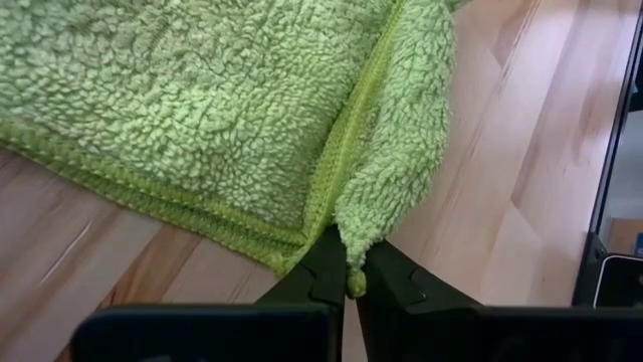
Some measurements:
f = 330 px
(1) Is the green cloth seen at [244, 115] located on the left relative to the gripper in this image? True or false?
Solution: true
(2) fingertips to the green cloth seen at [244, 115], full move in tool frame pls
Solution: left by 3.5 cm, up by 4.1 cm, forward by 0.6 cm
